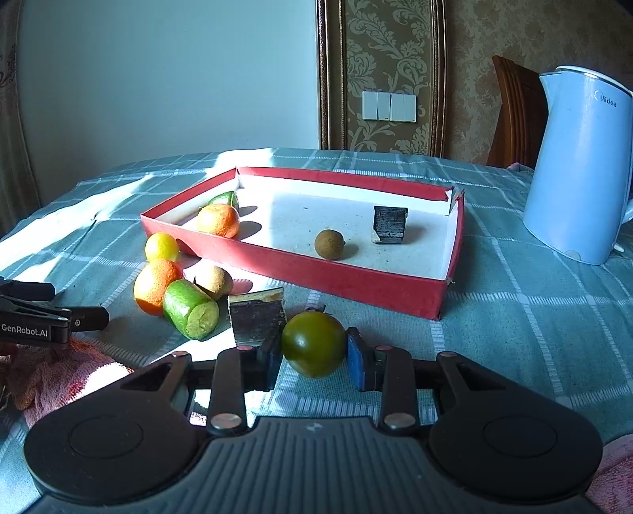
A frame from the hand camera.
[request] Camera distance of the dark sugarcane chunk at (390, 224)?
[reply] 26.1 cm
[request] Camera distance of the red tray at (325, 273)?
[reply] 20.8 cm
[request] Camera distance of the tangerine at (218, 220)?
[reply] 27.5 cm
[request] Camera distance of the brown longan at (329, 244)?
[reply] 25.0 cm
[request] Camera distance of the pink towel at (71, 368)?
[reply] 13.4 cm
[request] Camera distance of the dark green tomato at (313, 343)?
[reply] 12.5 cm
